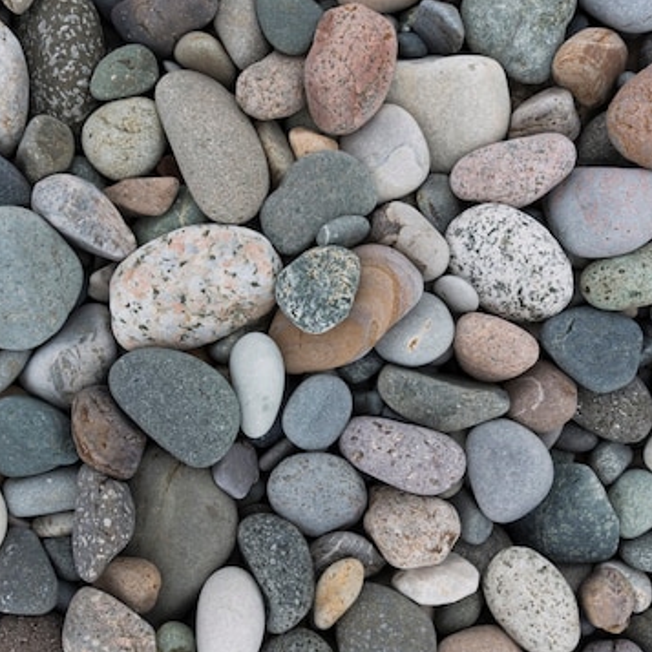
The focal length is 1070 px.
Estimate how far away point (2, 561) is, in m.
0.397
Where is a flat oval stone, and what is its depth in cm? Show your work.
Location: (192, 285)
Edges: (112, 315), (276, 256)
Apparent size = √((276 − 112)² + (315 − 256)²) = 174 px
Actual size ≈ 6.5 cm
Depth = focal length × actual size / apparent size = 1070 × 6.5 / 174 = 40.0 cm
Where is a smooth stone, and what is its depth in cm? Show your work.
Location: (179, 528)
Edges: (170, 455), (185, 612)
Apparent size = √((185 − 170)² + (612 − 455)²) = 158 px
Actual size ≈ 6.1 cm
Depth = focal length × actual size / apparent size = 1070 × 6.1 / 158 = 41.3 cm
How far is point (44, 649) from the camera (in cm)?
39.9
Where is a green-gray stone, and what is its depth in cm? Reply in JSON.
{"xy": [521, 11], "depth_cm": 41.6}
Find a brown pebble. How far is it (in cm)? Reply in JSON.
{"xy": [108, 640], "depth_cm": 38.6}
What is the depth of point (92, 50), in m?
0.413
